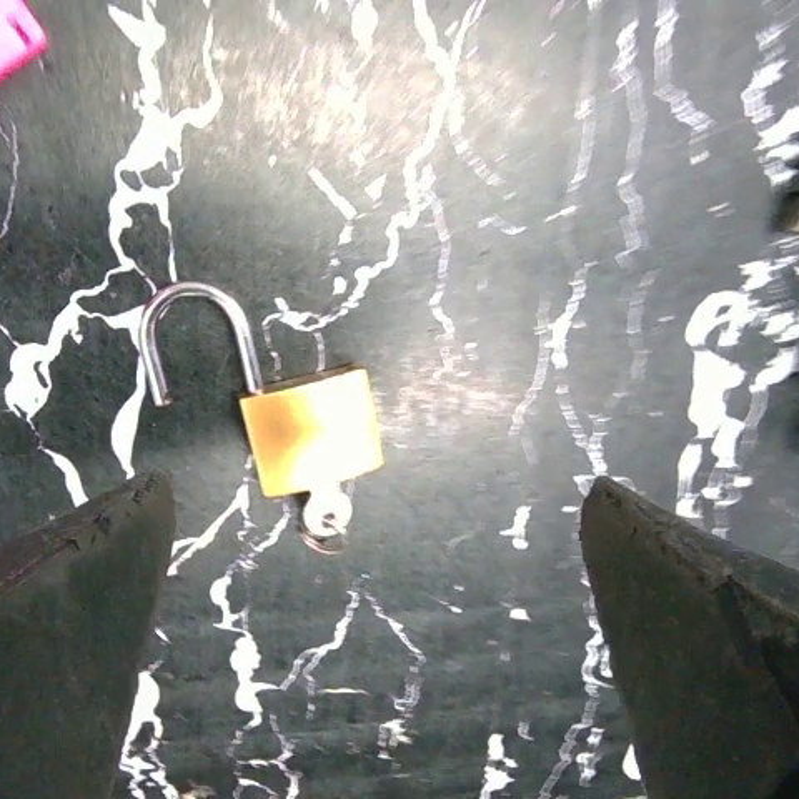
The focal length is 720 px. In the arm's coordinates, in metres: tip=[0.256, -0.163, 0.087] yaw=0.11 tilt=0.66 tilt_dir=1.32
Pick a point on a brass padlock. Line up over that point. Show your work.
Brass padlock: at (308, 415)
Going straight down, the gripper lands at: (321, 413)
Error right in the picture ≈ -0.003 m
Error up in the picture ≈ 0.000 m
Picture right, in the arm's axes = (cos(yaw), sin(yaw)) = (cos(0.11), sin(0.11)) = (0.994, 0.110)
Picture up, in the arm's axes = (-sin(yaw), cos(yaw)) = (-0.110, 0.994)
Move = error right · picture right + error up · picture up = -0.003 · (0.994, 0.110) + 0.000 · (-0.110, 0.994) = (-0.003, 0.000) m
Target = tip + move = (0.256, -0.163) + (-0.003, 0.000) = (0.253, -0.163) m
Distance to move = √((-0.003)² + 0.000²) = 0.003 m
Lined up before the move (within 0.02 m)? 0.003 < 0.02, so yes
